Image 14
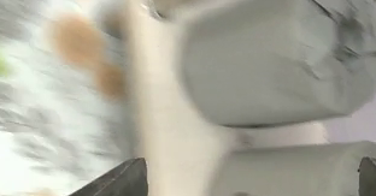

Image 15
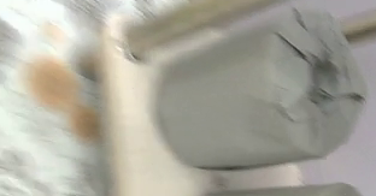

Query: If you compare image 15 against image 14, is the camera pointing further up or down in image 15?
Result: up
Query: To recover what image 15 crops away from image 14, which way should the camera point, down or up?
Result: down
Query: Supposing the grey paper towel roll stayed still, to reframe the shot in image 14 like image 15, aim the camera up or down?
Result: up
